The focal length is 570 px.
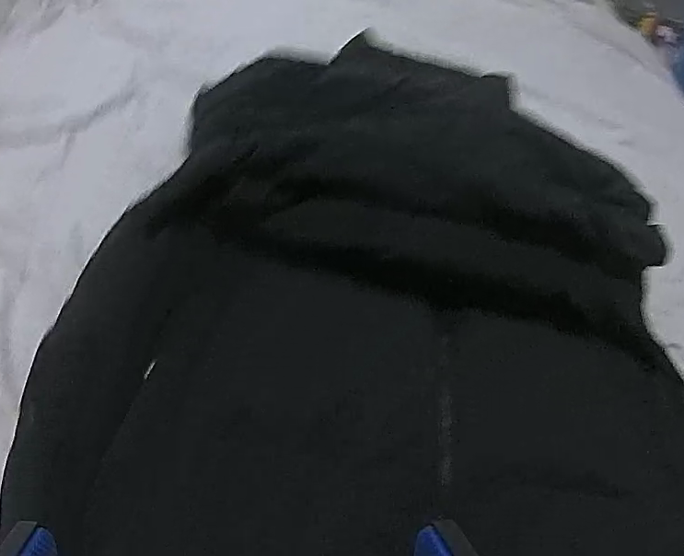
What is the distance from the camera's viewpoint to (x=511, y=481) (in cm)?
35.9

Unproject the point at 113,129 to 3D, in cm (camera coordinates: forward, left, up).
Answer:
(58.4, 24.5, 17.4)

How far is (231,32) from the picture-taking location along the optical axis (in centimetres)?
78.2

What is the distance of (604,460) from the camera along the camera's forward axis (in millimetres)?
389

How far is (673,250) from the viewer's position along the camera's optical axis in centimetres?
68.3

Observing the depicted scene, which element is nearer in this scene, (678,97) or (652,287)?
(652,287)

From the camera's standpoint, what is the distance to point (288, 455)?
343 mm

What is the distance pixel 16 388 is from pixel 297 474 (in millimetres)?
221

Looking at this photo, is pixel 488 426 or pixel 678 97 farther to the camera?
pixel 678 97

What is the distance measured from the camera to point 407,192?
44.2cm

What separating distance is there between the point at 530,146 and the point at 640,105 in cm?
69.7

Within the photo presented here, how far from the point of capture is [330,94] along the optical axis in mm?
491

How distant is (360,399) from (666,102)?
1.108m

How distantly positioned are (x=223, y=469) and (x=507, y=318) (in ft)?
0.864

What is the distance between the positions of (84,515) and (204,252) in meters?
0.225

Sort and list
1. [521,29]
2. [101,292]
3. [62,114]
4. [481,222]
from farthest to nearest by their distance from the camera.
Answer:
[521,29] → [62,114] → [481,222] → [101,292]

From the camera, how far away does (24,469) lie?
0.283 meters

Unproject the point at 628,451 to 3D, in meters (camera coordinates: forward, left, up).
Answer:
(0.402, -0.236, -0.126)

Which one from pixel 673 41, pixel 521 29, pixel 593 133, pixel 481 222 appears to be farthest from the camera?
pixel 673 41

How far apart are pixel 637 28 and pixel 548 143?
4.726ft

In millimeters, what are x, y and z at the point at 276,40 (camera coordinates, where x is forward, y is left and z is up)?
(789, 83, 354)

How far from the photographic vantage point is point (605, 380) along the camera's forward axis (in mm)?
446
